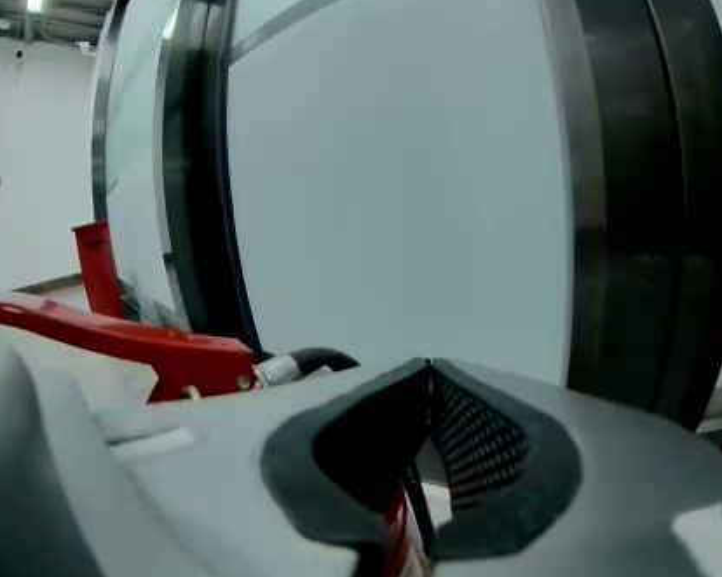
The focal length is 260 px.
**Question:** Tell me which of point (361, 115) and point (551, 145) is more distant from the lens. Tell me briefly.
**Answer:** Of point (361, 115) and point (551, 145), the more remote from the camera is point (361, 115).

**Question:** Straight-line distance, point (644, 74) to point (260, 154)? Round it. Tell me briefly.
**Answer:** Straight-line distance, point (644, 74) to point (260, 154): 55 centimetres.

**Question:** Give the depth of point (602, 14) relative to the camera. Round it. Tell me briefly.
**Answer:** Point (602, 14) is at a depth of 9 centimetres.

